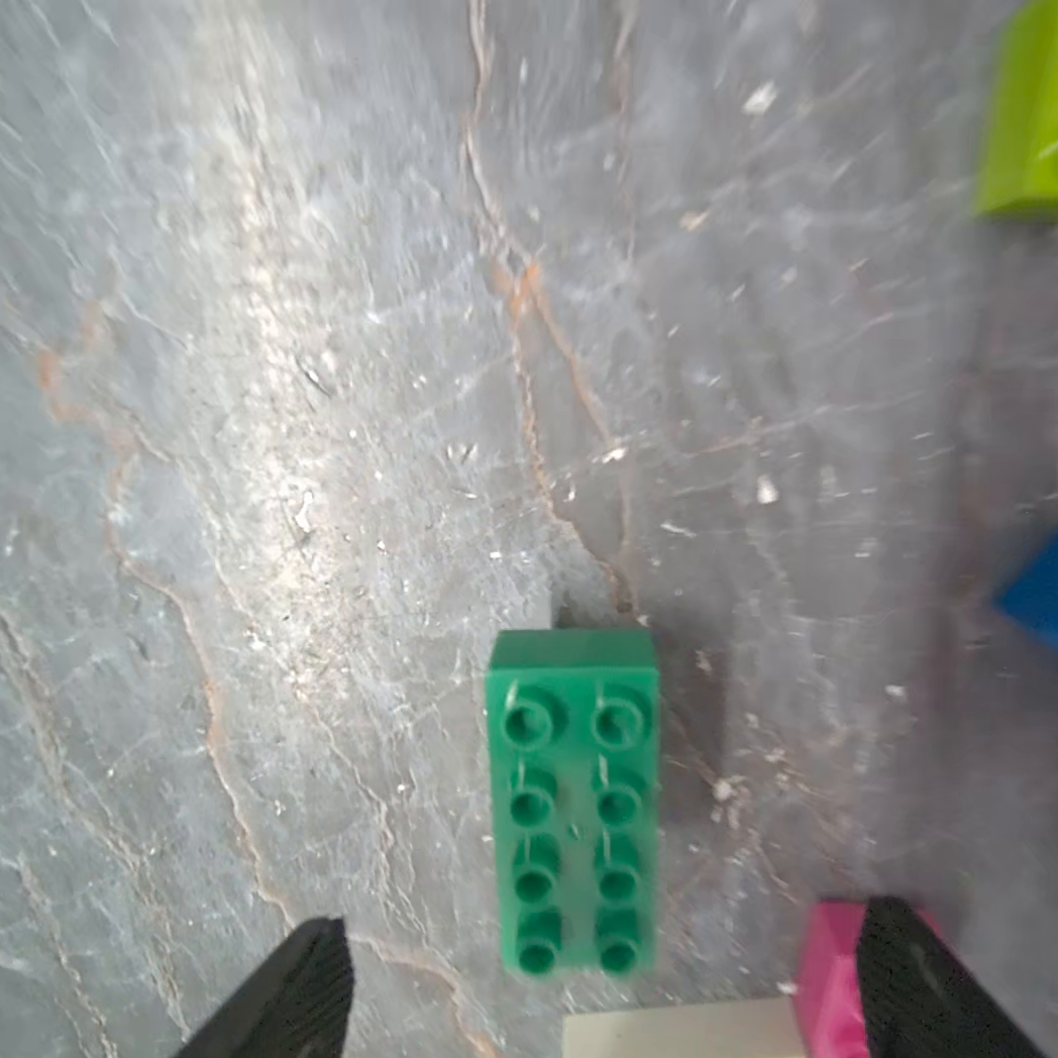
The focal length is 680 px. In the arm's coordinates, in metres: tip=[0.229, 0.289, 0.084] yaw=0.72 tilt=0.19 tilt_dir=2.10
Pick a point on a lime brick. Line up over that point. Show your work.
Lime brick: pixel (572, 683)
Where the gripper would land: (585, 817)
Gap right in the picture ≈ -0.002 m
Gap up in the picture ≈ 0.025 m
Picture right, in the arm's axes = (cos(yaw), sin(yaw)) = (cos(0.72), sin(0.72)) = (0.752, 0.659)
Picture up, in the arm's axes = (-sin(yaw), cos(yaw)) = (-0.659, 0.752)
Move = gap right × picture right + gap up × picture up = -0.002 × (0.752, 0.659) + 0.025 × (-0.659, 0.752) = (-0.018, 0.017) m
New position = tip + move = (0.229, 0.289) + (-0.018, 0.017) = (0.211, 0.306) m
Distance to move = √((-0.018)² + 0.017²) = 0.025 m
Lined up before the move (within 0.02 m)? 0.025 ≥ 0.02, so no
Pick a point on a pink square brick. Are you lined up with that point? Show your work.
Pink square brick: pixel (828, 969)
Where the gripper would land: (585, 817)
Gap right in the picture ≈ 0.061 m
Gap up in the picture ≈ -0.058 m
Picture right, in the arm's axes = (cos(yaw), sin(yaw)) = (cos(0.72), sin(0.72)) = (0.752, 0.659)
Picture up, in the arm's axes = (-sin(yaw), cos(yaw)) = (-0.659, 0.752)
Move = gap right × picture right + gap up × picture up = 0.061 × (0.752, 0.659) + (-0.058) × (-0.659, 0.752) = (0.084, -0.003) m
New position = tip + move = (0.229, 0.289) + (0.084, -0.003) = (0.313, 0.286) m
Distance to move = √(0.084² + (-0.003)²) = 0.084 m
Lined up (within 0.02 m)? 0.084 ≥ 0.02, so no
